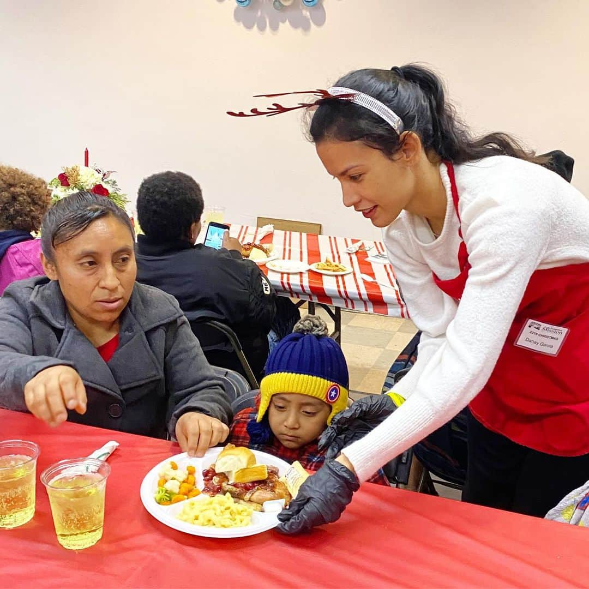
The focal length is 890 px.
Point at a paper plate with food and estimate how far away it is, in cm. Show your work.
Pixel: (219, 492)
Endpoints: (141, 496), (296, 487)
Size in pixels = √((296 − 141)² + (496 − 487)²) = 155 px
Physical size ≈ 24.1 cm
Distance = focal length × physical size ÷ size in pixels = 890 × 24.1 ÷ 155 = 138.4 cm
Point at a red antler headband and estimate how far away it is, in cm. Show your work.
Pixel: (325, 96)
Endpoints: (228, 110), (400, 118)
Size in pixels = √((400 − 228)² + (118 − 110)²) = 172 px
Physical size ≈ 28.1 cm
Distance = focal length × physical size ÷ size in pixels = 890 × 28.1 ÷ 172 = 145.4 cm
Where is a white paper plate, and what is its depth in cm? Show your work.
Pixel: (176, 508)
Endpoints: (140, 493), (275, 514)
Size in pixels = √((275 − 140)² + (514 − 493)²) = 137 px
Physical size ≈ 20.2 cm
Distance = focal length × physical size ÷ size in pixels = 890 × 20.2 ÷ 137 = 131.2 cm
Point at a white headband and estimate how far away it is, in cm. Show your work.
Pixel: (370, 106)
Endpoints: (334, 86), (402, 124)
Size in pixels = √((402 − 334)² + (124 − 86)²) = 78 px
Physical size ≈ 12.7 cm
Distance = focal length × physical size ÷ size in pixels = 890 × 12.7 ÷ 78 = 144.9 cm
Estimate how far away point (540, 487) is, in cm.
164.3
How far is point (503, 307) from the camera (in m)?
1.312
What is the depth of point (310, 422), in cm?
184.8
